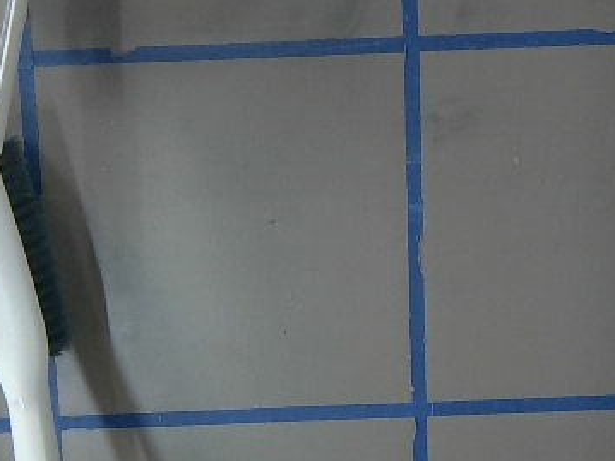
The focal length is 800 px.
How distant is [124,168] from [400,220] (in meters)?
0.18

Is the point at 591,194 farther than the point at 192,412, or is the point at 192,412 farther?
the point at 192,412

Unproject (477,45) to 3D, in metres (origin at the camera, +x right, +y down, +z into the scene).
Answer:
(0.107, -0.117, 0.498)

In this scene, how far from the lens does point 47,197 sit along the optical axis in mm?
527

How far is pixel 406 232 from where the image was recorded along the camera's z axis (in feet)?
1.69

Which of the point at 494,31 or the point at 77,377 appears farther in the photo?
the point at 77,377

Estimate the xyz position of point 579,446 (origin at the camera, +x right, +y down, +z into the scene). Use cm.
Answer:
(18.2, 14.5, 52.3)

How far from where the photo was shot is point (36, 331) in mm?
483

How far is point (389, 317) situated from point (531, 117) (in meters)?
0.16

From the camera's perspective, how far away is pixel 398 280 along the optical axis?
0.52 metres

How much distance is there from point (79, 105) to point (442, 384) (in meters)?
0.30

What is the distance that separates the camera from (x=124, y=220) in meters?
0.53

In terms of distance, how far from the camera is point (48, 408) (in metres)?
0.49

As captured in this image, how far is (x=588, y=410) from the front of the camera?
1.705 feet

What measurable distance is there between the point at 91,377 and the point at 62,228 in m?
0.10

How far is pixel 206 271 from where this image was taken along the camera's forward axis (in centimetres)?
52.6

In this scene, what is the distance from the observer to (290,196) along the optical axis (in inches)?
20.35

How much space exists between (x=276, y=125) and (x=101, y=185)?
0.391 feet

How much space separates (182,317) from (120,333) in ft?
0.14

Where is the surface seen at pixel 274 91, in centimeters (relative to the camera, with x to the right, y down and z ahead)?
(-2.0, -8.8, 51.0)
